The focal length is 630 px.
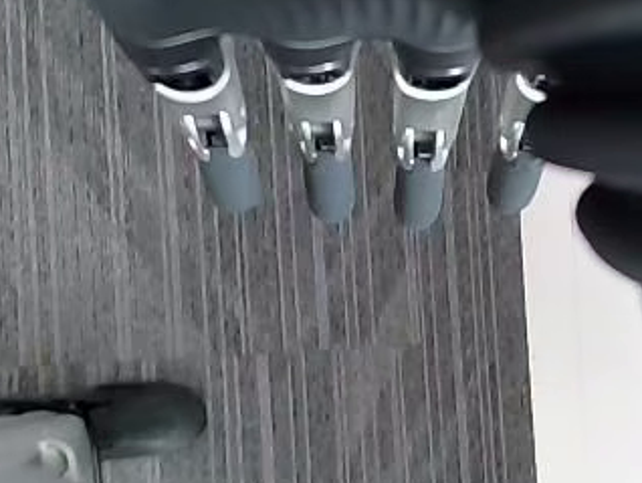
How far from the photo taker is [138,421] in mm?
564

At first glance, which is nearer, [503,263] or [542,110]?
[542,110]

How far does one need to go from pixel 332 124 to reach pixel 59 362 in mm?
502

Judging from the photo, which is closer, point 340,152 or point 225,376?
point 340,152

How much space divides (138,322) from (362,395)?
231mm

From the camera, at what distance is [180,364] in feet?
2.011

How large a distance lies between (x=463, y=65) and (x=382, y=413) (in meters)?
0.573

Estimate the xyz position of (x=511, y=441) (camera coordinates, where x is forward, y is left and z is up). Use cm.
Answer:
(69.0, -22.2, -23.4)

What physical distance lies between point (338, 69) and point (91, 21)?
57.9 centimetres

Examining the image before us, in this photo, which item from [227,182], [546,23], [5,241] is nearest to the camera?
[546,23]

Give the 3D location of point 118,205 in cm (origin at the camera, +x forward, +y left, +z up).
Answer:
(62.7, 18.4, 3.0)

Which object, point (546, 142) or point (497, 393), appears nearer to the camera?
point (546, 142)

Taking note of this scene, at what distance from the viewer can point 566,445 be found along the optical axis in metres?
0.647

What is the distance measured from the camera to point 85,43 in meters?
0.648

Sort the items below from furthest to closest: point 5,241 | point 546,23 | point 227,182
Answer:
1. point 5,241
2. point 227,182
3. point 546,23

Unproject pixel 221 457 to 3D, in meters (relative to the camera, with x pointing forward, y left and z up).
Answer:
(0.605, 0.098, -0.210)

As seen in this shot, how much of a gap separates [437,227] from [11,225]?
41.2 cm

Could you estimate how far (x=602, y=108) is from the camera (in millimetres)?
51

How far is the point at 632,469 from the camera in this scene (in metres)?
0.546

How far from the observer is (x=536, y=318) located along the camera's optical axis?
714 mm

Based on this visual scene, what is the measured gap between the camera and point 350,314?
2.187 feet

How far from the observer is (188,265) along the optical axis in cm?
63.3

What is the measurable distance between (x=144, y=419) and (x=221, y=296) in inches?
5.39
